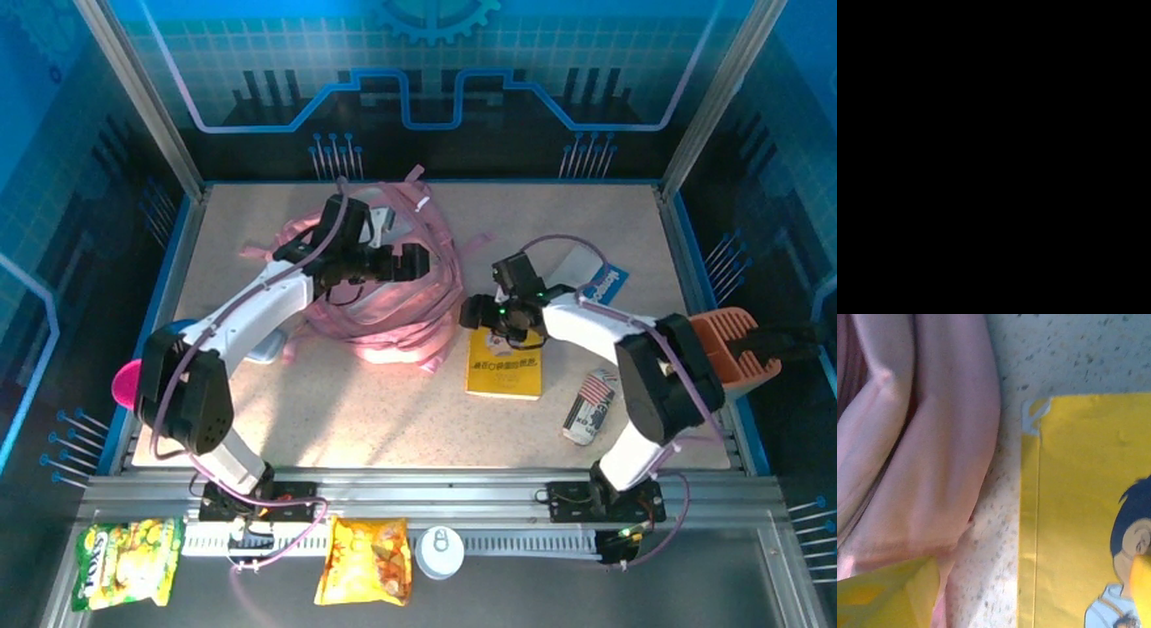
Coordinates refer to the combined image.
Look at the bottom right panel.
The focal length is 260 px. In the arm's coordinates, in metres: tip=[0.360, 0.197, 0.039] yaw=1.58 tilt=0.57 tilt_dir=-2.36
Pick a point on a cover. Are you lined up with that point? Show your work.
Cover: pixel (1101, 503)
Where the gripper would land: (1047, 554)
Gap right in the picture ≈ 0.022 m
Gap up in the picture ≈ 0.022 m
Picture right, in the arm's axes = (cos(yaw), sin(yaw)) = (cos(1.58), sin(1.58)) = (-0.009, 1.000)
Picture up, in the arm's axes = (-sin(yaw), cos(yaw)) = (-1.000, -0.009)
Move = gap right · picture right + gap up · picture up = 0.022 · (-0.009, 1.000) + 0.022 · (-1.000, -0.009) = (-0.022, 0.022) m
Goal = tip + move = (0.360, 0.197) + (-0.022, 0.022) = (0.338, 0.219) m
Distance to move = √((-0.022)² + 0.022²) = 0.031 m
Lined up (within 0.02 m)? 0.031 ≥ 0.02, so no
